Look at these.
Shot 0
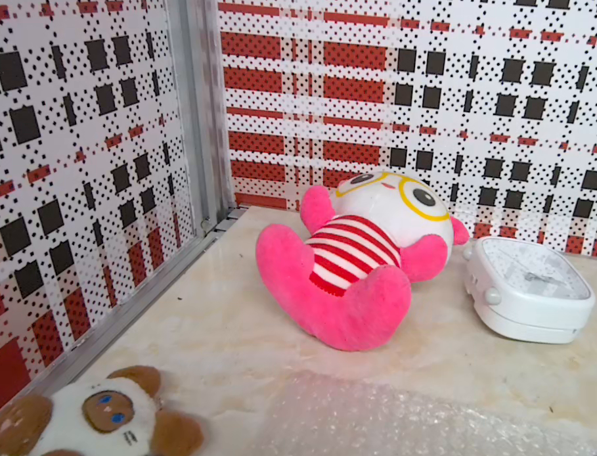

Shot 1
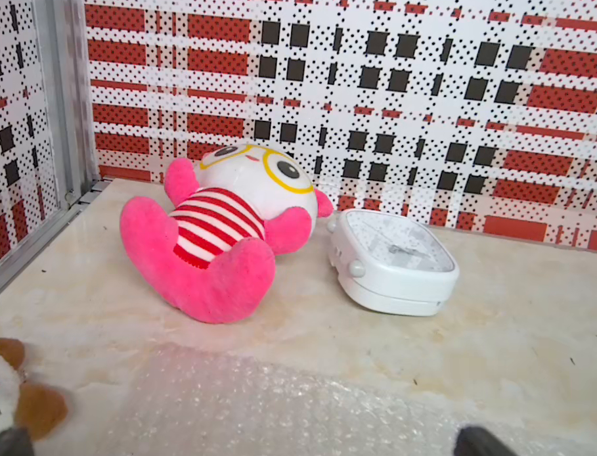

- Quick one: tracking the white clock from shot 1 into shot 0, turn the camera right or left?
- right
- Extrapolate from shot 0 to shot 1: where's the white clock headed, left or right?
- left
